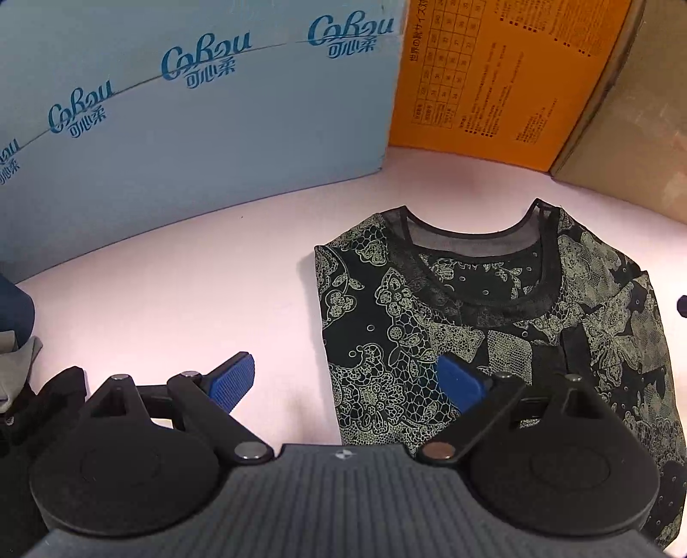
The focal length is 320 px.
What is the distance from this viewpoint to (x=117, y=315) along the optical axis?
0.680 feet

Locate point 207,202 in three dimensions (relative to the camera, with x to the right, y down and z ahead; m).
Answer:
(-0.112, -0.069, 0.236)

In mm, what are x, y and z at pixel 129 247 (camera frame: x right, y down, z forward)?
(-192, -36, 235)

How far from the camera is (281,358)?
19.8 centimetres

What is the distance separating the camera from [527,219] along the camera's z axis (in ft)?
0.82

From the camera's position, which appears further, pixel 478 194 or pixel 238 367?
pixel 478 194

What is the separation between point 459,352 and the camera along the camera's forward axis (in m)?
0.20

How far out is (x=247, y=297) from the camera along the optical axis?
216 millimetres

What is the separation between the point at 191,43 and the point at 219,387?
177 mm

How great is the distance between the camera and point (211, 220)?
0.24 meters

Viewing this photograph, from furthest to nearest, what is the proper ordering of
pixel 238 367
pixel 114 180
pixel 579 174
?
pixel 579 174 → pixel 114 180 → pixel 238 367

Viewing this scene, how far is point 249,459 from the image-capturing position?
0.06 meters

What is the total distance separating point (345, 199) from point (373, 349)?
12.5cm

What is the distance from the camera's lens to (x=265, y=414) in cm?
18.2

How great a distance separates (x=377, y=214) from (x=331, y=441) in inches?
6.24

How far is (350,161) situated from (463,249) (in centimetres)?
11.3

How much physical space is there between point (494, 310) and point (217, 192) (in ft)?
0.75

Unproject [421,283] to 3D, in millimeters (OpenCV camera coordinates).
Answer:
(52, -3, 216)

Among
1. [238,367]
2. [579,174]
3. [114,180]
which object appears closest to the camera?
[238,367]

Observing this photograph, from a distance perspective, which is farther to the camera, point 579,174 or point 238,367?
point 579,174

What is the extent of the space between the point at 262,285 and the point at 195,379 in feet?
0.42

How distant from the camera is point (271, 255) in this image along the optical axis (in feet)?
0.76

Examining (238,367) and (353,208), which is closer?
(238,367)
